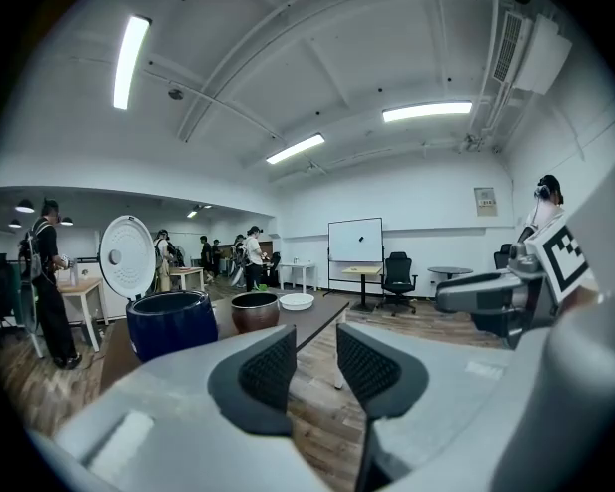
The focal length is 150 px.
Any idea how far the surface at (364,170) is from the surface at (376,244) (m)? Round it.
About 1.7m.
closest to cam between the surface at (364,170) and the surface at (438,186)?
The surface at (438,186).
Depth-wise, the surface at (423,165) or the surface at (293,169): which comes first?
The surface at (423,165).
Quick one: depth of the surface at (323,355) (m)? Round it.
About 1.3m.
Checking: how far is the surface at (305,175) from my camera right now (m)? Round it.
About 3.7m.
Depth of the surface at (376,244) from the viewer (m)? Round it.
About 2.8m.
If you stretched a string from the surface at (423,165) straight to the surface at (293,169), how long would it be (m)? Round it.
About 3.0m.
